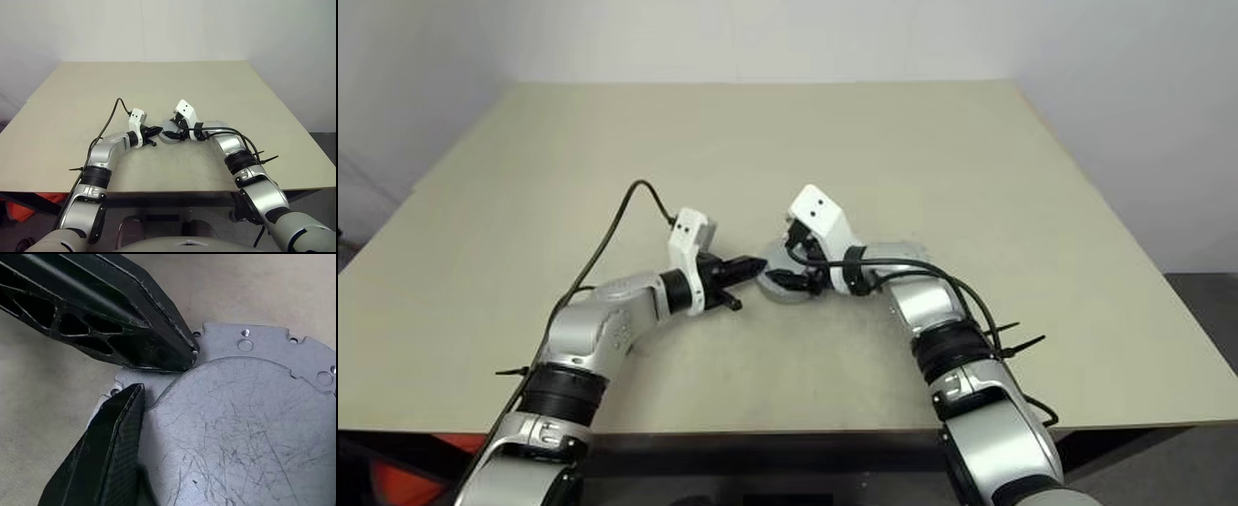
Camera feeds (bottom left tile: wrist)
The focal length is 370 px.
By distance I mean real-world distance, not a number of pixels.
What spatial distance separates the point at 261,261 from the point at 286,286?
0.068 feet

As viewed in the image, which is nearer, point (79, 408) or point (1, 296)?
point (1, 296)

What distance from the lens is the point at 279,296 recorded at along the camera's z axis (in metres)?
0.167

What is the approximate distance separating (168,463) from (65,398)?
6.8 cm

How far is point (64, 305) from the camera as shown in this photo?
96 mm

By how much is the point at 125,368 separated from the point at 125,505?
44 millimetres

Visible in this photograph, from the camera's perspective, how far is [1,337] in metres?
0.161

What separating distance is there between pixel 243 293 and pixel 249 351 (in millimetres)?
68

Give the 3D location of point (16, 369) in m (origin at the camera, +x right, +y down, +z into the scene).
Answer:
(-0.060, -0.004, 0.153)

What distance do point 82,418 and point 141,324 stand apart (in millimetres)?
57

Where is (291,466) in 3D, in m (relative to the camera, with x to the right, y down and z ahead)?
(0.029, 0.021, 0.088)

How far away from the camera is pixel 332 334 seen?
155 millimetres

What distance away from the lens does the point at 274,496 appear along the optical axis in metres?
0.085

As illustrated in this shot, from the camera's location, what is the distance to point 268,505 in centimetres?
8.4

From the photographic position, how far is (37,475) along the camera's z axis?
133 millimetres

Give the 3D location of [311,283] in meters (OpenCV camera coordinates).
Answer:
(0.070, -0.047, 0.171)

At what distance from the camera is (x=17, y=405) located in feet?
0.477

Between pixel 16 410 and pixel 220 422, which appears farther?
pixel 16 410

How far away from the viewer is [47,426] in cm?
14.1

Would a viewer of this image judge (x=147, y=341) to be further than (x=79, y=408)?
No
